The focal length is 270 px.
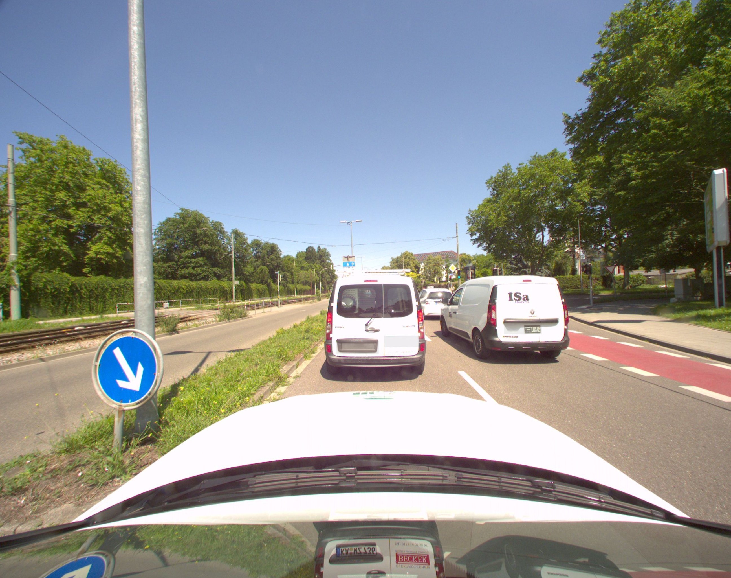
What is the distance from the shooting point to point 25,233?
19613 mm

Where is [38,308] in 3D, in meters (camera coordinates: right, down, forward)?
(-21.37, 1.33, 17.61)

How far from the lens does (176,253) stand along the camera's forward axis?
4400 cm

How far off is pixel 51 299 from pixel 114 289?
4537mm

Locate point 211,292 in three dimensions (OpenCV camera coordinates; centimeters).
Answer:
(-2148, 66, 3681)

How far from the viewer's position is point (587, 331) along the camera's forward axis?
29.8 ft

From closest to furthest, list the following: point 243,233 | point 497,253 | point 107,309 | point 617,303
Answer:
point 617,303
point 107,309
point 243,233
point 497,253

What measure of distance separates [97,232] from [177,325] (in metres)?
24.3

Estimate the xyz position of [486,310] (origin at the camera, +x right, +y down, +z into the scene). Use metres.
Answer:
(2.37, 0.46, 5.58)

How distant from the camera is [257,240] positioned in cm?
6761

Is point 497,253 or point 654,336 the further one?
point 497,253

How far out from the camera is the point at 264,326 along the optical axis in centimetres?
1229

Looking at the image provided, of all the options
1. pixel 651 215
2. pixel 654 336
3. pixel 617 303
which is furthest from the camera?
pixel 617 303

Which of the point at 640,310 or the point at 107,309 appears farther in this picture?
the point at 107,309

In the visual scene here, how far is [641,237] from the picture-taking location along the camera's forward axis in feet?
52.0

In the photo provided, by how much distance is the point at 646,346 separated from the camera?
679 centimetres

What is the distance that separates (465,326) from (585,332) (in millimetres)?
5241

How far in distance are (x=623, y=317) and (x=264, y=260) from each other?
2522 inches

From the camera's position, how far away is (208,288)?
119 ft

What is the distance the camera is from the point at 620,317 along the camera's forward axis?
11.5 m

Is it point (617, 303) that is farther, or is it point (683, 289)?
point (617, 303)

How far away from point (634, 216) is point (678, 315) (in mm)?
8395

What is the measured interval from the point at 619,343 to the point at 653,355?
4.27 ft
